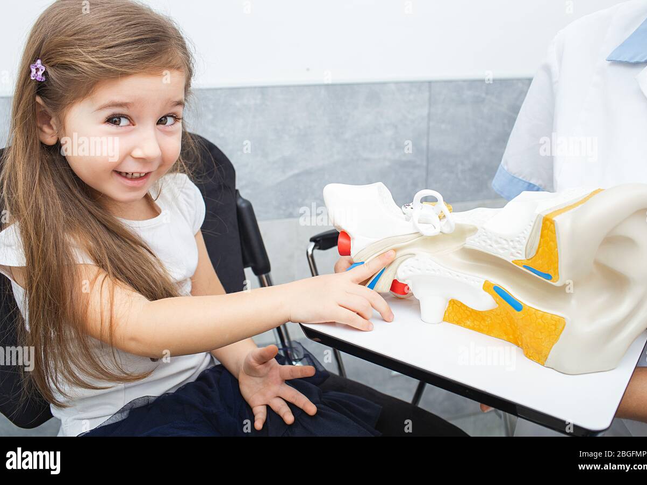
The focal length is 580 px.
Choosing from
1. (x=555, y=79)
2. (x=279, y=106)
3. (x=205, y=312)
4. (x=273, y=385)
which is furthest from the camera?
(x=279, y=106)

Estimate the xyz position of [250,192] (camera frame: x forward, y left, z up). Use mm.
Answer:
(1550, 195, 135)

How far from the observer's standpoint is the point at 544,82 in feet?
3.49

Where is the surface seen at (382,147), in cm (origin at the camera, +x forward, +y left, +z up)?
(164, -17, 27)

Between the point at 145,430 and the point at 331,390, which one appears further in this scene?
the point at 331,390

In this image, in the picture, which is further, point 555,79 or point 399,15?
point 399,15

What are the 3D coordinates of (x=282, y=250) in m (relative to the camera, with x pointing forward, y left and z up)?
(1.62, 0.11, -0.02)

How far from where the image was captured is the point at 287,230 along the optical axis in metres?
1.61

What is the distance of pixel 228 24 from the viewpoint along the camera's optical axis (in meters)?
1.40

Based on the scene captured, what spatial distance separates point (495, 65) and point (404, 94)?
0.96ft

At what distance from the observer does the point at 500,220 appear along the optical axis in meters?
0.65

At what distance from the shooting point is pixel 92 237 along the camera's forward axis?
0.78 m

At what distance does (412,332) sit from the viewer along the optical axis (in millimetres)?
684

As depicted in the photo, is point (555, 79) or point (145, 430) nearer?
point (145, 430)

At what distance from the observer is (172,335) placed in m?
0.73

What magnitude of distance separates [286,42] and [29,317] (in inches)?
37.6

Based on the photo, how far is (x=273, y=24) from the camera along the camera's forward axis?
1.44m

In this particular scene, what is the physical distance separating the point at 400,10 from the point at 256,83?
1.44 ft

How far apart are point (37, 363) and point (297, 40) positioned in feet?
3.29

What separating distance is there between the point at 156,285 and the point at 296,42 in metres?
0.87

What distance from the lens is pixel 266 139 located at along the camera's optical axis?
1.51 m

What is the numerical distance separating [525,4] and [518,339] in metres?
1.32

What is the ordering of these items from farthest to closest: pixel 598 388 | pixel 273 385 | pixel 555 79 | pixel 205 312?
pixel 555 79 → pixel 273 385 → pixel 205 312 → pixel 598 388
